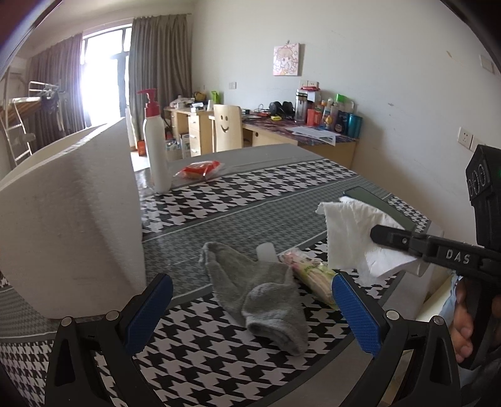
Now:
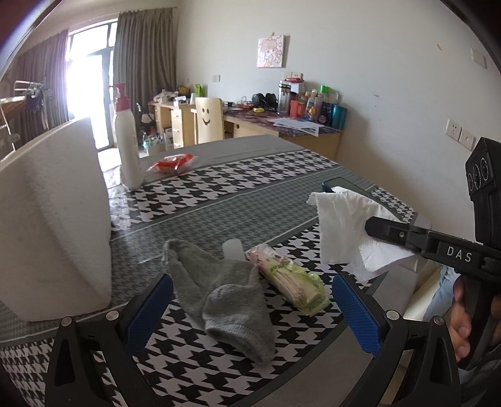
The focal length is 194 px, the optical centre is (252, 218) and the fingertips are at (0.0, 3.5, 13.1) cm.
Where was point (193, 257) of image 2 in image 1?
[229, 259]
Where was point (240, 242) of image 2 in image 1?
[273, 245]
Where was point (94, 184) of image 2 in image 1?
[130, 186]
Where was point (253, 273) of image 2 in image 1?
[289, 273]
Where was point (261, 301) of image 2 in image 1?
[297, 297]
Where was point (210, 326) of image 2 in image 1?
[251, 321]
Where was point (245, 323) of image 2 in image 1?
[284, 317]
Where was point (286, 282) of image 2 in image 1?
[320, 281]
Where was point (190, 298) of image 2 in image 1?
[229, 296]
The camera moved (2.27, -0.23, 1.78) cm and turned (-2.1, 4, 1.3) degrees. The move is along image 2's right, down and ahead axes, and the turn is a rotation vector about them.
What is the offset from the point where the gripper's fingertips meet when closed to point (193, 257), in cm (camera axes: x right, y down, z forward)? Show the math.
In image 1: (229, 259)
Lens distortion: too large to triangulate
Depth by eye: about 18.8 cm
Right of the camera: about -6.0 cm
Down from the camera: about 4.0 cm
Offset = (right, down, depth) - fingertips = (-6.0, 4.0, 18.8) - (0.0, 3.5, 13.1) = (-6.0, 0.5, 5.7) cm
Between the fingers? no
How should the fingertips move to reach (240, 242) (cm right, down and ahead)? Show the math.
In image 1: (273, 245)
Lens distortion: small
Corrected for the turn = (273, 245) rotated by (2.1, -4, -1.3) degrees = (260, 237)
Shift in x = 260 - 240 = 20 px
Pixels from centre = 260 - 252 = 8 px
Depth = (focal length * move right - pixels from centre * move ahead) / shift = (194 * 2.27 - 8 * 1.78) / 20 = (440.38 - 14.24) / 20 = 426.14 / 20 = 21.3 cm
Right of the camera = (x - centre x) * depth / focal length = (240 - 252) * 21.3 / 194 = -1.3 cm
Down from the camera = (y - centre y) * depth / focal length = (242 - 218) * 21.3 / 194 = 2.6 cm
Offset = (right, down, depth) - fingertips = (-1.3, 2.6, 21.3) - (0.0, 3.5, 13.1) = (-1.3, -0.9, 8.2) cm
Between the fingers? no
